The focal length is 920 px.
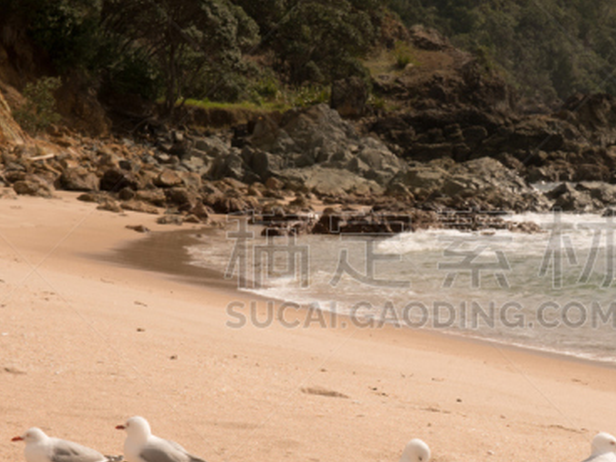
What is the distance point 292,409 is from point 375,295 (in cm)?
805

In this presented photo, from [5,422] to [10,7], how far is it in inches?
1136

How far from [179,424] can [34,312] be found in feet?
10.1

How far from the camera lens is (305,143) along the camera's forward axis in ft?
98.9

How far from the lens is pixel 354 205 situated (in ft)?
84.6

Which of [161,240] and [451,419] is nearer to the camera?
[451,419]

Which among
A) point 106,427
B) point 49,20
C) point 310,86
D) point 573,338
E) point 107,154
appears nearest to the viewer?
point 106,427

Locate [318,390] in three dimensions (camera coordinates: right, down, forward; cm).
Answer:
(8, 118, 681)

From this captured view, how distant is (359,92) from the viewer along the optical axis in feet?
147

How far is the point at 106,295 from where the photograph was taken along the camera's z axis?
1064 centimetres

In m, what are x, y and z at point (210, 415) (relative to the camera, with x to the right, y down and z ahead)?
(-0.61, 1.16, 5.84)

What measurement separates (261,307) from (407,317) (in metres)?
1.98

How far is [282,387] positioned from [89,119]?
27626 millimetres

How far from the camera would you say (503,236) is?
2182 centimetres

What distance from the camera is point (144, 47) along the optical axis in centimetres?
3690

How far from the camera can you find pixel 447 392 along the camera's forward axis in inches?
290

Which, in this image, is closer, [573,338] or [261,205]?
[573,338]

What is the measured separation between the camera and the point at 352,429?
19.1 ft

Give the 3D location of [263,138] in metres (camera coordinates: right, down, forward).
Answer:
(-1.45, -3.14, 31.91)

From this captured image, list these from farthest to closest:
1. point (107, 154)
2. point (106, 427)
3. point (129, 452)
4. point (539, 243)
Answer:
point (107, 154) > point (539, 243) > point (106, 427) > point (129, 452)

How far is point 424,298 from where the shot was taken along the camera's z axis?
14010mm

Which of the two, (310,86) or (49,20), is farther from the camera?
(310,86)

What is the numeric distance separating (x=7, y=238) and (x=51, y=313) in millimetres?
7433
